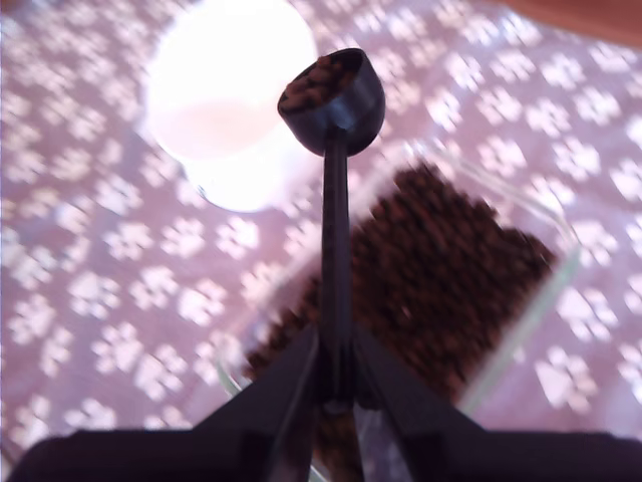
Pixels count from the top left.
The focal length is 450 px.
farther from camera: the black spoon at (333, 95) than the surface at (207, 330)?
No.
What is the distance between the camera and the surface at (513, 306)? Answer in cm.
24.6 cm.
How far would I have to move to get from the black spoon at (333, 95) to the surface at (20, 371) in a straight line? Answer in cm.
28.3 cm.
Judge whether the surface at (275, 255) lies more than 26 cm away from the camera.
Yes.
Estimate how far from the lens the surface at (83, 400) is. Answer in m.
0.293 m.
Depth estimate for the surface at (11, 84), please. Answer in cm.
45.6 cm.
